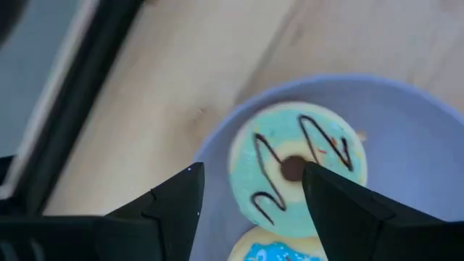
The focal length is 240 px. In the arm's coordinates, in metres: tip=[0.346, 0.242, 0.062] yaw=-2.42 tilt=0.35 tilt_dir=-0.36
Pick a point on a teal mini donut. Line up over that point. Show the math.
Teal mini donut: pixel (295, 133)
Where the gripper would land: (259, 166)
Offset right in the picture ~ 0.020 m
Offset up in the picture ~ 0.018 m
Picture right, in the arm's axes = (cos(yaw), sin(yaw)) = (cos(-2.42), sin(-2.42)) = (-0.751, -0.661)
Picture up, in the arm's axes = (-sin(yaw), cos(yaw)) = (0.661, -0.751)
Move = offset right * picture right + offset up * picture up = 0.020 * (-0.751, -0.661) + 0.018 * (0.661, -0.751) = (-0.003, -0.027) m
New position = tip + move = (0.346, 0.242) + (-0.003, -0.027) = (0.343, 0.215) m
Distance to move = sqrt((-0.003)**2 + (-0.027)**2) = 0.027 m
Lined up to begin with (within 0.02 m)? 0.027 >= 0.02, so no
